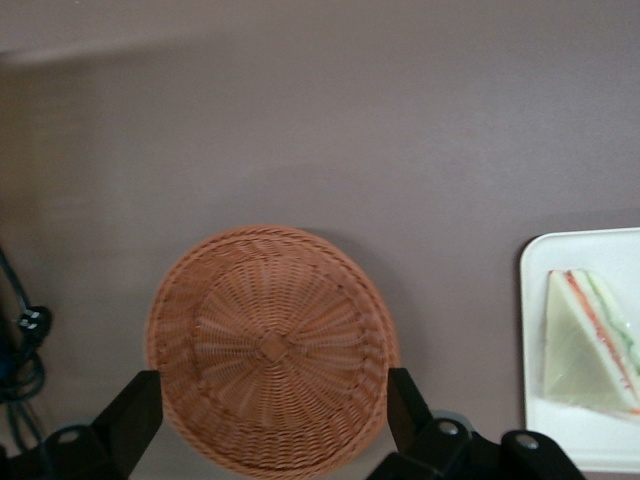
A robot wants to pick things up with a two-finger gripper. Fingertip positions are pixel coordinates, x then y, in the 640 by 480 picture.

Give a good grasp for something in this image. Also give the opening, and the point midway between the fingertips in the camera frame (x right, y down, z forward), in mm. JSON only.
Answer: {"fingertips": [[12, 326], [58, 323]], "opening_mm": 73, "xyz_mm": [-392, 109, 525]}

